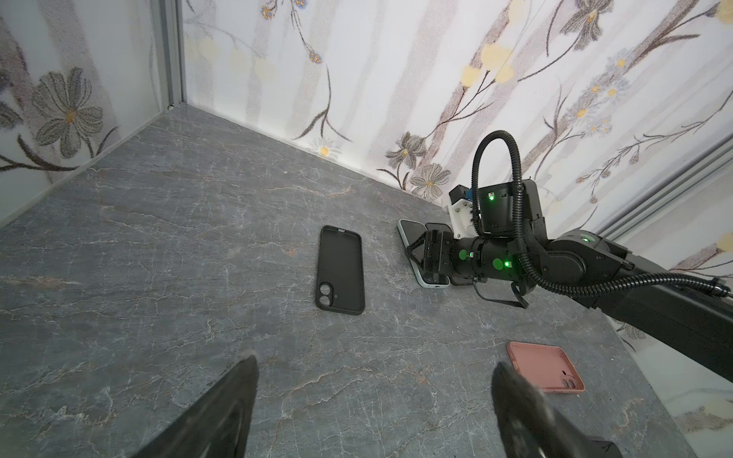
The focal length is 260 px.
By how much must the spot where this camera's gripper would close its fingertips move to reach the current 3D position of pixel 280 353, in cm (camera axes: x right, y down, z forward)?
(-11.0, 8.9, 20.6)

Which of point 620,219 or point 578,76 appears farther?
point 620,219

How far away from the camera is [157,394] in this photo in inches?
9.30

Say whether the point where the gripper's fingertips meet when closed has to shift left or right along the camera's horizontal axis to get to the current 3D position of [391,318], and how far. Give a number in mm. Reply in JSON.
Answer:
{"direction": "right", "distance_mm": 26}

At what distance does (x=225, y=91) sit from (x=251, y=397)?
0.613 meters

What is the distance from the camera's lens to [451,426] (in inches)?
12.98

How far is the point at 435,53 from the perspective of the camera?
50.9cm

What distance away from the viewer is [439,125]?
1.971 ft

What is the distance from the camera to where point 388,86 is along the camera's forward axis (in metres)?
0.544

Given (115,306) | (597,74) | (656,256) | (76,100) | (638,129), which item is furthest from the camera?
(656,256)

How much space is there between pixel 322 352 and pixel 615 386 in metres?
0.609

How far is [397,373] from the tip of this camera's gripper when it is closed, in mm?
286

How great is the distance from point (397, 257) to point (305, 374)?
0.830 feet

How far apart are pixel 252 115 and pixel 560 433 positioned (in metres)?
0.662

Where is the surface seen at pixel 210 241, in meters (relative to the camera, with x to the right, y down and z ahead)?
(-0.226, 0.019, 0.351)

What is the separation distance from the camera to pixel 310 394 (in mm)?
287

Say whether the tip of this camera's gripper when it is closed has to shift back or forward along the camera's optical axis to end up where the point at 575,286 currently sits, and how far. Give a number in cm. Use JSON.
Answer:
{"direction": "forward", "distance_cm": 17.3}

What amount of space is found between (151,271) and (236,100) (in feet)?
1.300

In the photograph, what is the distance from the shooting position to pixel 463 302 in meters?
0.487

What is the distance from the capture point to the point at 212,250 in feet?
1.131

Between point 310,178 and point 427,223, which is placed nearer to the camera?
point 310,178

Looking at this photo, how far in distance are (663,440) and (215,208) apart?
883 mm

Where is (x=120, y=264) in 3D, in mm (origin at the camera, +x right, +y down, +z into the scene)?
(-289, 40, 289)

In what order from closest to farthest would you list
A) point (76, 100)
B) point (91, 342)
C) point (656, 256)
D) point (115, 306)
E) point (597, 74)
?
point (91, 342) < point (115, 306) < point (76, 100) < point (597, 74) < point (656, 256)

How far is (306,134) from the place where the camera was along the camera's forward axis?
0.601 m

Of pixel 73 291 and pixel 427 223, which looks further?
pixel 427 223

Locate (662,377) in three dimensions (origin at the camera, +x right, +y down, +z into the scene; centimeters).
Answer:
(70.3, 34.6, 62.4)
